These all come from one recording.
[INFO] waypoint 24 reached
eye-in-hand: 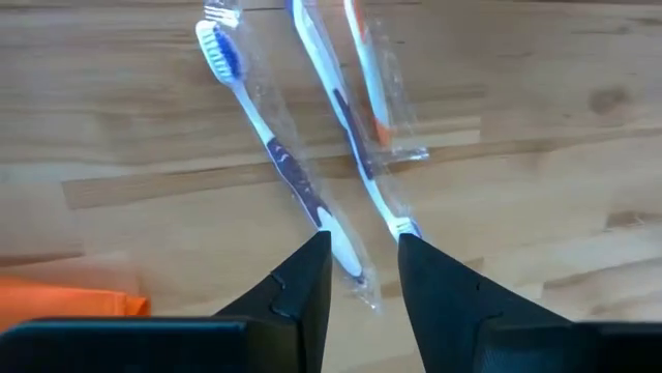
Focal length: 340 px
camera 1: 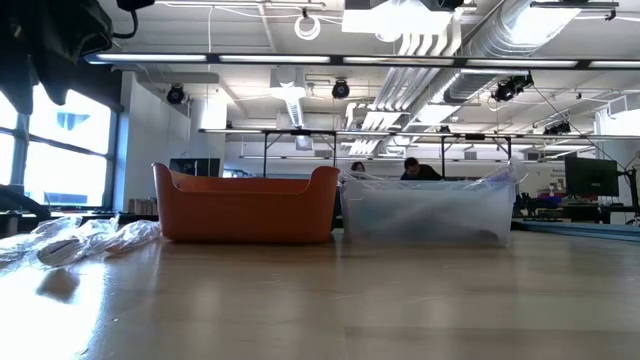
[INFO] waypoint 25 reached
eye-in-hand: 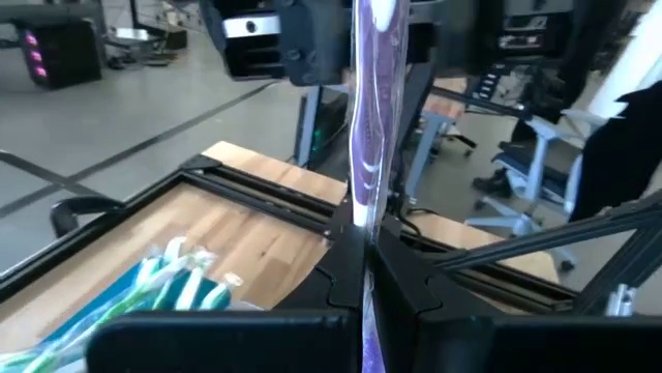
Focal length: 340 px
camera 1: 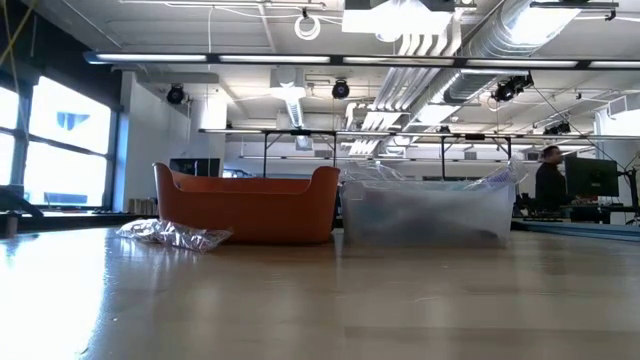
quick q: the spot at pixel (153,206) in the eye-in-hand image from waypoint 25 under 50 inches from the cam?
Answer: yes
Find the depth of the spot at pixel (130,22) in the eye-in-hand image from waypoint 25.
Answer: Maybe 153.1 inches.
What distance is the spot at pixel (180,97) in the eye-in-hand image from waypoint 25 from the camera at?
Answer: Depth: 126.1 inches.
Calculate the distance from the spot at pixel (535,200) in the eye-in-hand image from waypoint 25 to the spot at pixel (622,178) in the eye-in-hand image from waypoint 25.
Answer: That's roughly 15.0 inches.
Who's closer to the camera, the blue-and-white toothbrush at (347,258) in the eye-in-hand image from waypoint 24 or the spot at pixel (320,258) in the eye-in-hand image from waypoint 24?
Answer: The spot at pixel (320,258) in the eye-in-hand image from waypoint 24 is nearer.
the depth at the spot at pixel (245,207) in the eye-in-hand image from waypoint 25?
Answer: It's 24.9 inches away.
